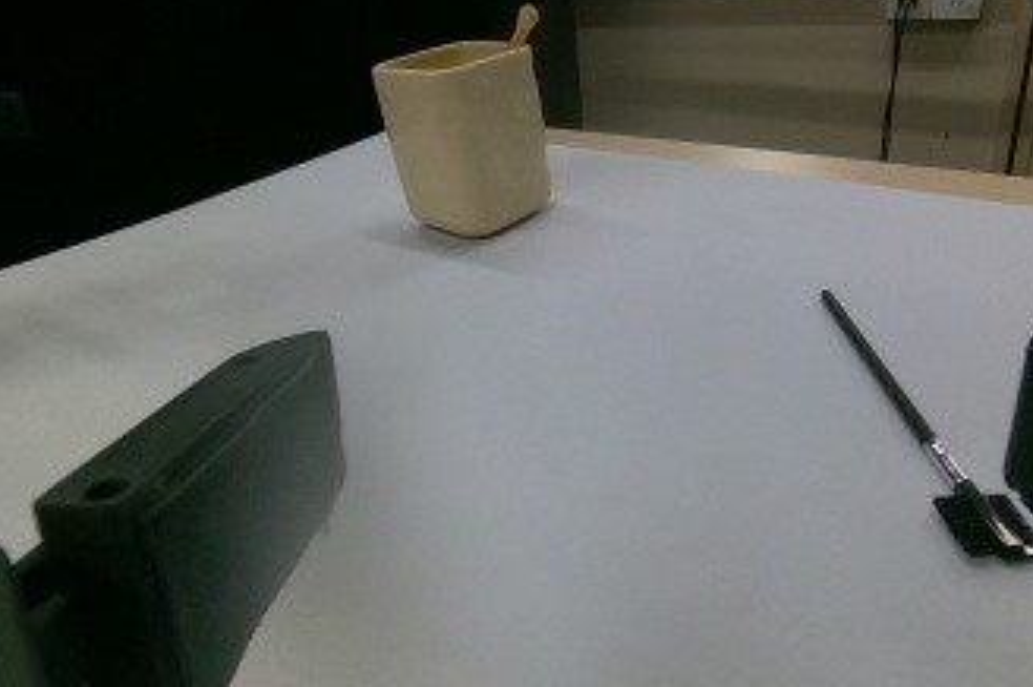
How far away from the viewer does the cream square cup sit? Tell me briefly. About 0.412 m from the camera.
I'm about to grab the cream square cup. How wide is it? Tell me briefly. Best guess: 0.098 m.
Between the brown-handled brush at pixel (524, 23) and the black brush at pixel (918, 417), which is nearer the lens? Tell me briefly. The black brush is the nearer one.
